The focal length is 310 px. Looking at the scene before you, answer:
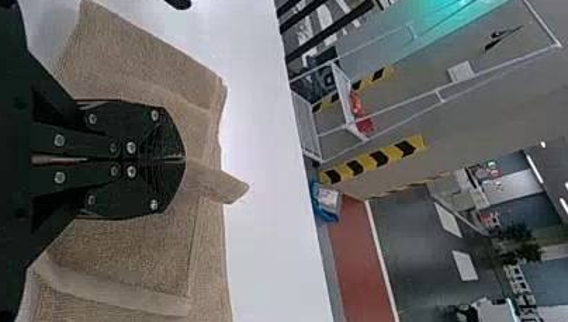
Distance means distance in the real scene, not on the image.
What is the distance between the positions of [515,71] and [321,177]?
1.398m

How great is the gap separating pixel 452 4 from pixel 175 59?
227.7 centimetres

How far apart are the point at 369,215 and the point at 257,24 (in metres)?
2.717

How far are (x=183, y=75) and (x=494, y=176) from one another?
44.082 ft

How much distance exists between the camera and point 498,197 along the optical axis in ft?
37.980

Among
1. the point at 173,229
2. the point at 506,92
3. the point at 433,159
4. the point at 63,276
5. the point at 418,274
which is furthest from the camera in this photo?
the point at 418,274

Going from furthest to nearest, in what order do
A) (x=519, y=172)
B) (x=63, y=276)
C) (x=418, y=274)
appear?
(x=519, y=172), (x=418, y=274), (x=63, y=276)

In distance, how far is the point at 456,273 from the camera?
5.324 meters

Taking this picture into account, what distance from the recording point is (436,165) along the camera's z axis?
234.2cm

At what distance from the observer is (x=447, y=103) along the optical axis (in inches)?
75.96

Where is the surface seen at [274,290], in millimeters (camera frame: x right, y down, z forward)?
(-12, 163, 386)

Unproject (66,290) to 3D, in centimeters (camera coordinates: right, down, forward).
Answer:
(-15.1, 9.0, 21.3)

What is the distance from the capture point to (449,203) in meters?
7.195

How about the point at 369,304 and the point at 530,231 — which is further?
the point at 530,231

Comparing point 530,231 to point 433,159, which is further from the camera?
point 530,231

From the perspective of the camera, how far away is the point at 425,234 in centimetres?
459.9

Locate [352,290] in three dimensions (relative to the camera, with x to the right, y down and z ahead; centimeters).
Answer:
(50.7, 96.2, 226.7)

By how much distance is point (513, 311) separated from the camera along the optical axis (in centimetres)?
383.8

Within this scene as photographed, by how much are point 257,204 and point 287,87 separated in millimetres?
291

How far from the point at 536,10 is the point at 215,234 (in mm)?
2305

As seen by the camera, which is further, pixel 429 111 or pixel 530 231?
pixel 530 231

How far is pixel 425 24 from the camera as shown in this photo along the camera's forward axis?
2.134 m

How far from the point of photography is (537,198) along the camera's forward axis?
11071 millimetres
